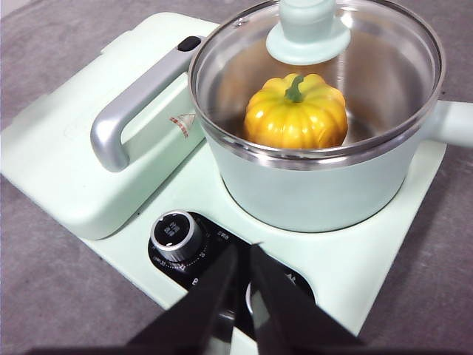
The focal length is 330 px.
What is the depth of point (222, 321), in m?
0.09
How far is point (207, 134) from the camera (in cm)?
21.0
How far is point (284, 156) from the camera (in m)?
0.18
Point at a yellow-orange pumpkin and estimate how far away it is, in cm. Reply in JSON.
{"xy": [295, 112], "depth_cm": 23.8}
